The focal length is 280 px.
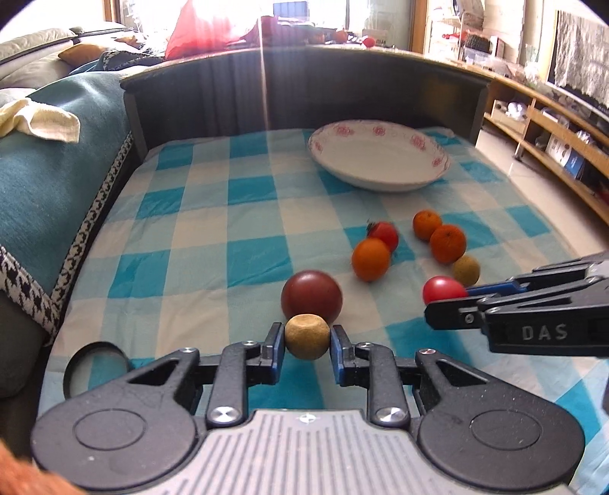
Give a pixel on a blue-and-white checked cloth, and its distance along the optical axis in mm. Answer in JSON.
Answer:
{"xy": [198, 243], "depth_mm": 257}

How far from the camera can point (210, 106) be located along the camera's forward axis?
365mm

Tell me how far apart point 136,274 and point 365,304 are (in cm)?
20.4

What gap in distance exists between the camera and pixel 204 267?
23.7 cm

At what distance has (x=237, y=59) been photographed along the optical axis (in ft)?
1.027

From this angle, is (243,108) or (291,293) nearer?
(291,293)

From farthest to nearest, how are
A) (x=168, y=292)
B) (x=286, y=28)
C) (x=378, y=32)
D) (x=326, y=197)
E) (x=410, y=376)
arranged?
1. (x=378, y=32)
2. (x=286, y=28)
3. (x=326, y=197)
4. (x=168, y=292)
5. (x=410, y=376)

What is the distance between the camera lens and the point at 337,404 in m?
0.161

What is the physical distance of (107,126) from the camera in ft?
0.920

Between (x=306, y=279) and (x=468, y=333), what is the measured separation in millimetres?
134

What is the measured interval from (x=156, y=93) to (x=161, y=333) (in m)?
0.354

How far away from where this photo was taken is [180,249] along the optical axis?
0.822 ft

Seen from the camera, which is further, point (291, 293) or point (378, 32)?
point (378, 32)

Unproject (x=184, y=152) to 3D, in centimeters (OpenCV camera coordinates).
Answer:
(-18.3, -16.6, 37.2)

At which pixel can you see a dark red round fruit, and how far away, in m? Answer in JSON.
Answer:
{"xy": [312, 296], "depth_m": 0.180}

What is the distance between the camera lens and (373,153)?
36.4 cm

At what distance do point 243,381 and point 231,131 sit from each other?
1.381ft

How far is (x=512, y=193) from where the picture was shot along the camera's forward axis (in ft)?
1.059

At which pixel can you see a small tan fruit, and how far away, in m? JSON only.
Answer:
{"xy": [307, 336], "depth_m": 0.135}

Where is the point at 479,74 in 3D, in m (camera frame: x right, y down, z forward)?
(0.317, -0.347, 0.360)
